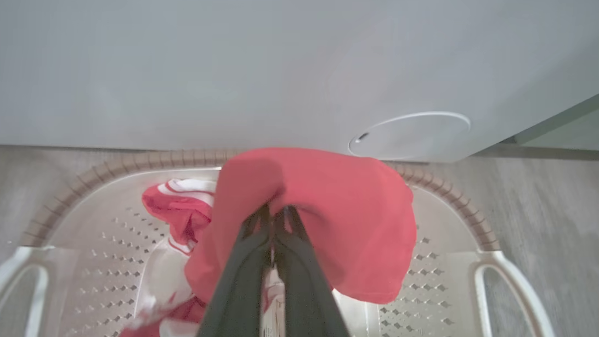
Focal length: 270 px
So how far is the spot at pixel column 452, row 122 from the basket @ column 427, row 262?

Approximately 0.129m

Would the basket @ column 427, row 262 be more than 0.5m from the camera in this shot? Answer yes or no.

No

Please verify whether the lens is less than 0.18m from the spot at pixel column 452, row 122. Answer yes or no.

No

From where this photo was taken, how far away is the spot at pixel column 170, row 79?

Approximately 0.182m

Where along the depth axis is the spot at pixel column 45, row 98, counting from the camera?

Approximately 0.196m

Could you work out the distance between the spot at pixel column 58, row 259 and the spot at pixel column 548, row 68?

Approximately 0.342m

